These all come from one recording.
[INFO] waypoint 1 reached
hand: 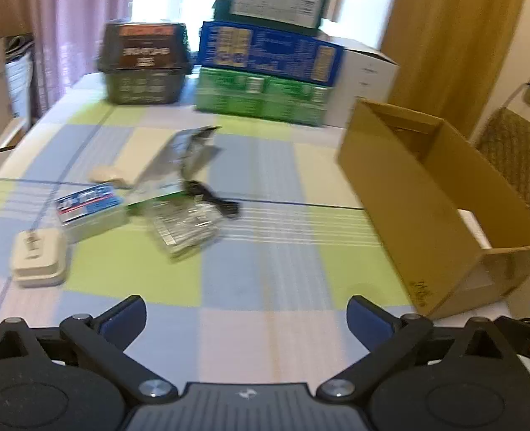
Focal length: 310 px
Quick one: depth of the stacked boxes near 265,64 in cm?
53.9
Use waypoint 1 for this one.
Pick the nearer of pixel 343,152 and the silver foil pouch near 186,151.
silver foil pouch near 186,151
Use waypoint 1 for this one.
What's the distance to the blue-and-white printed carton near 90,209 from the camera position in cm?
31.6
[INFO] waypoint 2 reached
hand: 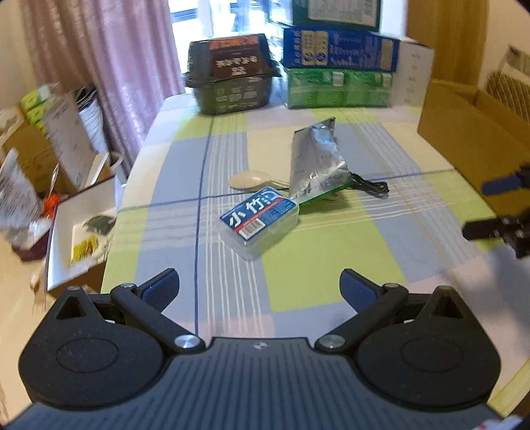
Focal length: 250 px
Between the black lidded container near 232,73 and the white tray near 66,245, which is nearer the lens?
black lidded container
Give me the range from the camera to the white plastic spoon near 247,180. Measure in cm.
33.4
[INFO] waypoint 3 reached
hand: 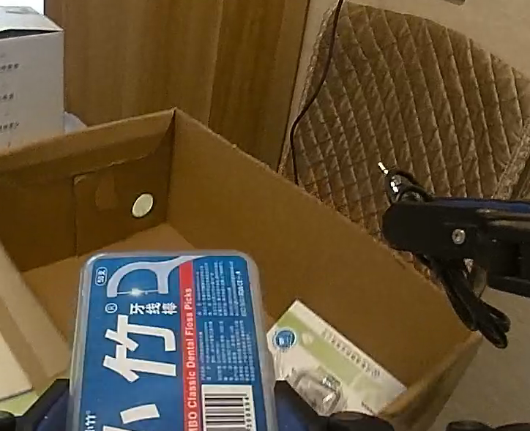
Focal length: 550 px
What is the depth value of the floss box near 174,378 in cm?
13.0
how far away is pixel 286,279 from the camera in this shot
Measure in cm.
44.3
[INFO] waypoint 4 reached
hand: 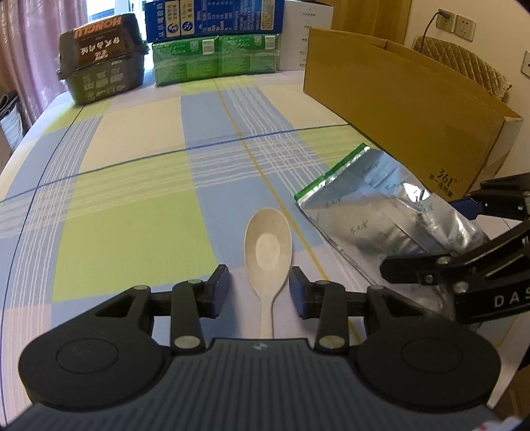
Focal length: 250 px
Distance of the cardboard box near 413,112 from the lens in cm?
22.7
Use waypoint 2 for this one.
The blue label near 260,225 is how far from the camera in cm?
25.4
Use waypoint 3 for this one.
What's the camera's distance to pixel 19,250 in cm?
43.9
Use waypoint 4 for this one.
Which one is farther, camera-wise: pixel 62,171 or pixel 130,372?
pixel 62,171
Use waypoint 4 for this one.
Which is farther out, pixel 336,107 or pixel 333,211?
pixel 336,107
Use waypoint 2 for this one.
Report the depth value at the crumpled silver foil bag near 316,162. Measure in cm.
29.4
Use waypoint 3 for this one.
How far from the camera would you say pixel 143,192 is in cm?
51.3
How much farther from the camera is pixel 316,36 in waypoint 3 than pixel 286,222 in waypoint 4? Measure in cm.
77.8
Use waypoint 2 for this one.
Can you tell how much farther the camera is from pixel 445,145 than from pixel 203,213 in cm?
5.2
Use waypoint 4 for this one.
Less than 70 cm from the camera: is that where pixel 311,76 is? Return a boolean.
true
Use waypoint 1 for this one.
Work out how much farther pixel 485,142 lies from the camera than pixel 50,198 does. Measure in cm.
45.7
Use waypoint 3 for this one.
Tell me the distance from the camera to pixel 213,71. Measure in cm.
89.8
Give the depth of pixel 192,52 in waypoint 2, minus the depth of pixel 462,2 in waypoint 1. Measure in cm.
-20.5
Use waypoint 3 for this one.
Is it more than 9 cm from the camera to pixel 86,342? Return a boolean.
true
